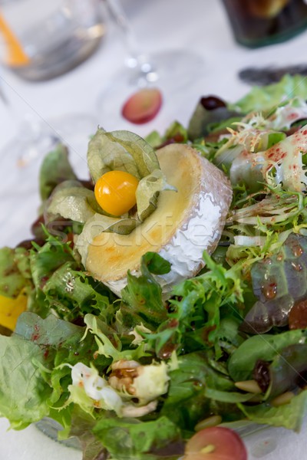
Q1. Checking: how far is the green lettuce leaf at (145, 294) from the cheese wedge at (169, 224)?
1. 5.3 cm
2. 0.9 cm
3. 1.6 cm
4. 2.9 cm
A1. 4

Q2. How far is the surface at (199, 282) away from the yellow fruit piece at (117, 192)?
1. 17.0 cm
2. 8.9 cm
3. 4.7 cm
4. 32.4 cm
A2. 3

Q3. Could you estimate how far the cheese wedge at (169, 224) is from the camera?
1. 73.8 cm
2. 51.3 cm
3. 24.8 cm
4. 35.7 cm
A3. 4

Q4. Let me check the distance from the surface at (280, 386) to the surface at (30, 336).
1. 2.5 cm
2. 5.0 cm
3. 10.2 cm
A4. 3

